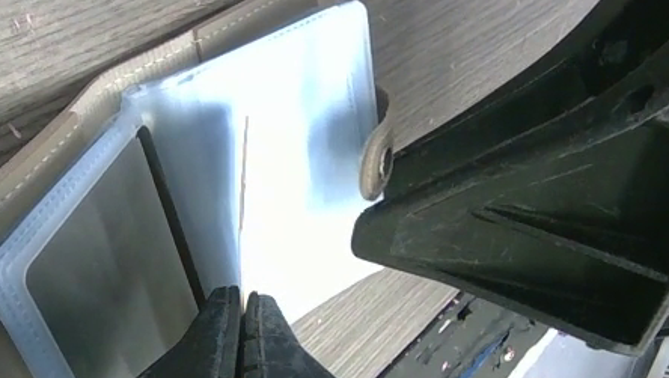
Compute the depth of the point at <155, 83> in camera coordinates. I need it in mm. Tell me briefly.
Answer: 152 millimetres from the camera.
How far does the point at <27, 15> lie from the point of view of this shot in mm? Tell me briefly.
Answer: Its depth is about 130 millimetres.
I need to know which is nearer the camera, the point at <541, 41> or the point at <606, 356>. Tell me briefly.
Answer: That's the point at <541, 41>.
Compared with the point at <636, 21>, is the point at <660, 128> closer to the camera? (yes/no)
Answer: yes
